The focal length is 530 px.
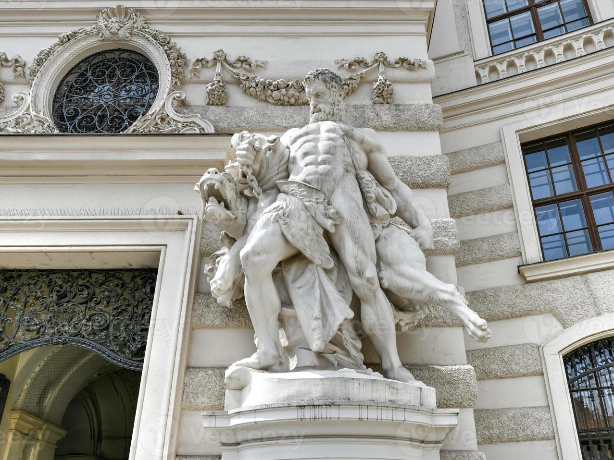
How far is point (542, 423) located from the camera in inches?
217

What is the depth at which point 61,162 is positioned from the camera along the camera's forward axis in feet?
18.9

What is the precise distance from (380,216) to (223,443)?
2.16 m

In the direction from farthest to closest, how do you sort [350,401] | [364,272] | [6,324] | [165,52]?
[165,52]
[6,324]
[364,272]
[350,401]

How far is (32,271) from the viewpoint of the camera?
227 inches

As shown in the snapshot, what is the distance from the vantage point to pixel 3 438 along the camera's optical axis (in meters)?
7.41

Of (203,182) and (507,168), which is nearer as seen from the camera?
(203,182)

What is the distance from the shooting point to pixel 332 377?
3.61 metres

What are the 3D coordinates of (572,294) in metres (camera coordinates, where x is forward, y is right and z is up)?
(5.98, 3.05, -0.74)

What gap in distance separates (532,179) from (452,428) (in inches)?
179

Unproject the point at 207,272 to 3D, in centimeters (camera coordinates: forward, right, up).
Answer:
(475, -89, -38)

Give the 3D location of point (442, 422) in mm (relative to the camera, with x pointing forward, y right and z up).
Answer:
(3675, 949, -1348)

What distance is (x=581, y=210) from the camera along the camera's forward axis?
22.2ft

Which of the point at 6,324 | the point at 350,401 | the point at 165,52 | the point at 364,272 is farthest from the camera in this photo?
the point at 165,52

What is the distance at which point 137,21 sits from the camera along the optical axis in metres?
6.81

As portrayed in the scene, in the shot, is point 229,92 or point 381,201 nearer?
point 381,201

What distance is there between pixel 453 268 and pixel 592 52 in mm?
4185

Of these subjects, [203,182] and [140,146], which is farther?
[140,146]

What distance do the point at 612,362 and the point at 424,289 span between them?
304cm

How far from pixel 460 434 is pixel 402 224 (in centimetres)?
195

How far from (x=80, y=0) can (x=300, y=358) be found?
5664 millimetres

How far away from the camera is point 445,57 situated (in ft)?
26.7

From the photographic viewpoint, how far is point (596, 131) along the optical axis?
7076mm
